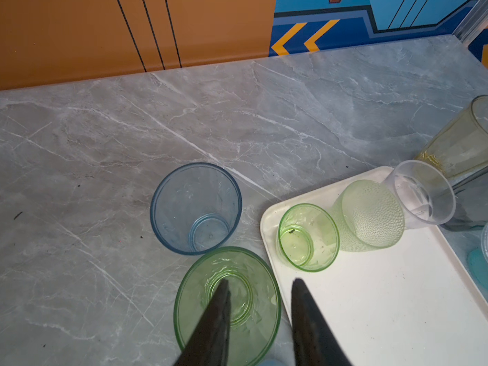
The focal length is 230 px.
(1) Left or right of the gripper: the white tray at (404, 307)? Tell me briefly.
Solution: Right, judging by the image.
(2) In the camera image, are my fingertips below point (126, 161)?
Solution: Yes.
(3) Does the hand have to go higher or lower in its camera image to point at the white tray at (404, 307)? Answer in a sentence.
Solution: I'd say down.
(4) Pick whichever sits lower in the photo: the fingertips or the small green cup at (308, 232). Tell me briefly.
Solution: The fingertips are lower in the photo.
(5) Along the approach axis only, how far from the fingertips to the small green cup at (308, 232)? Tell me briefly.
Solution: About 0.201 meters, forward only.
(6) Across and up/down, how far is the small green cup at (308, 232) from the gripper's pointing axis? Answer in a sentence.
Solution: It's 0.072 meters to the right and 0.157 meters down in the gripper's frame.
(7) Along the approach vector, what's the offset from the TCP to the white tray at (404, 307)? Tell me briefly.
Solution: 0.138 meters from the fingertips.
